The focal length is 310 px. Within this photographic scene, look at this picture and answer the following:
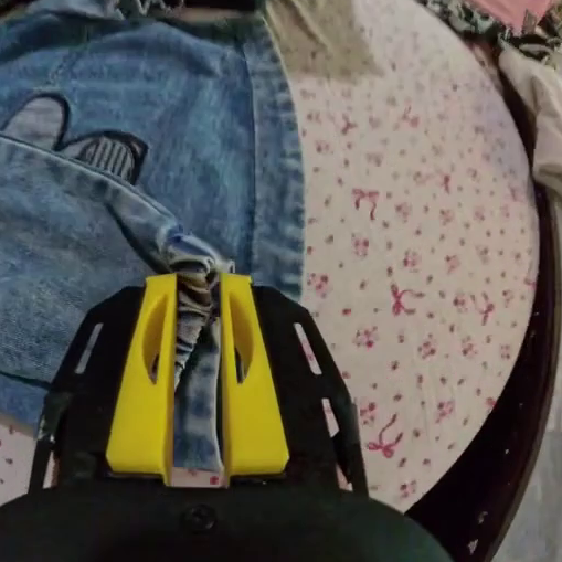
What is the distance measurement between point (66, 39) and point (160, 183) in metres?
0.297

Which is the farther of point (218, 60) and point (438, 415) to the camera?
point (218, 60)

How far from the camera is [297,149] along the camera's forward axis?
264 mm

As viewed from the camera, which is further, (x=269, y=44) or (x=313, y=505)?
(x=269, y=44)

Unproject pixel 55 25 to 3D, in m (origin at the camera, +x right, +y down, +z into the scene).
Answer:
(-0.267, -0.347, 0.247)

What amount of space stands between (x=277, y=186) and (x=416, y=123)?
22.2 centimetres

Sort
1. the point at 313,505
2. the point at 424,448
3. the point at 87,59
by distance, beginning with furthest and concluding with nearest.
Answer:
the point at 87,59
the point at 424,448
the point at 313,505

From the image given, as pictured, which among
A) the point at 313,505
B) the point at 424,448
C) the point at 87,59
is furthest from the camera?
the point at 87,59

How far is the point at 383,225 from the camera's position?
280 millimetres

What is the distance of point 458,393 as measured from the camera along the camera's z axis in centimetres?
24.9

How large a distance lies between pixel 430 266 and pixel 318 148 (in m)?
0.153

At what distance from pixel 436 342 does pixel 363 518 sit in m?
0.241

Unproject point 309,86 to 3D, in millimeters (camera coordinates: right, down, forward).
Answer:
(45, -223, 324)

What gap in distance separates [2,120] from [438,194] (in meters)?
0.495

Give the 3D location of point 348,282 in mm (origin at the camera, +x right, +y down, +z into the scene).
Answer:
(56, 1, 257)

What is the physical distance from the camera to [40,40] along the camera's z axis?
253 millimetres

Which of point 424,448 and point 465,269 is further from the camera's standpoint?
point 465,269

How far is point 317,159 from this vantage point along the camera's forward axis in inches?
11.40

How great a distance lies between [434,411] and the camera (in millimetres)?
240

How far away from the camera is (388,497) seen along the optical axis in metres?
0.213

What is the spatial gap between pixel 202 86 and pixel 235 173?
0.403 feet

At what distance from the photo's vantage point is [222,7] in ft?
1.173

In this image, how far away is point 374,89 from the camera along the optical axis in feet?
1.132
